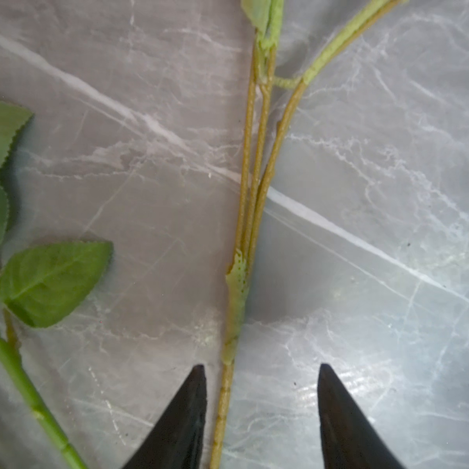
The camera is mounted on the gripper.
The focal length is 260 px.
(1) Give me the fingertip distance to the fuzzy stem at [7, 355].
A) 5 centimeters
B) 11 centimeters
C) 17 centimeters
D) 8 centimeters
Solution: B
